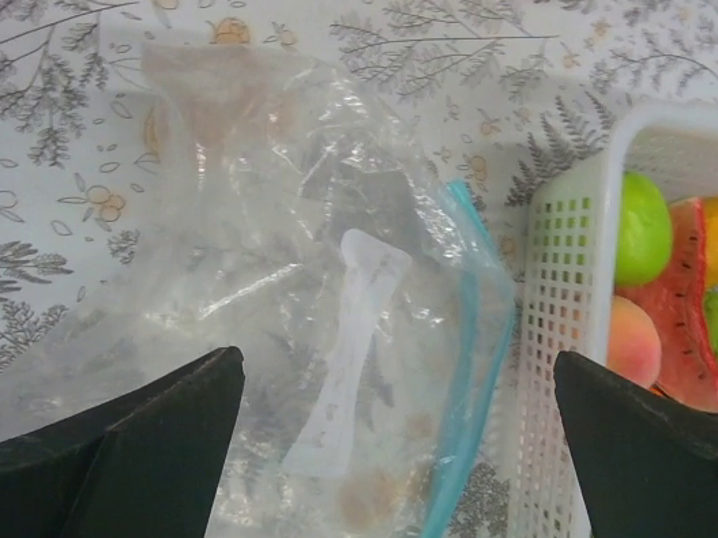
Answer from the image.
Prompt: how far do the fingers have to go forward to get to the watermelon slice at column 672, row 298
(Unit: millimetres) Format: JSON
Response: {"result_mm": 156}

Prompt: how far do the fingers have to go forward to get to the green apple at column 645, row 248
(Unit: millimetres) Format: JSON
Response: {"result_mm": 141}

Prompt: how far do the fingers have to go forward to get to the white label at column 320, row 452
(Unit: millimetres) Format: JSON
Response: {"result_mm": 51}

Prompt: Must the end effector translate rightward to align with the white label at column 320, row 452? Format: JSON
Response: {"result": false}

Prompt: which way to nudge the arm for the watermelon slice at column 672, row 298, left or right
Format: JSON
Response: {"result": "right"}

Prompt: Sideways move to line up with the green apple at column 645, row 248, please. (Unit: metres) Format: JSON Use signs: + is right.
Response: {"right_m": 0.143}

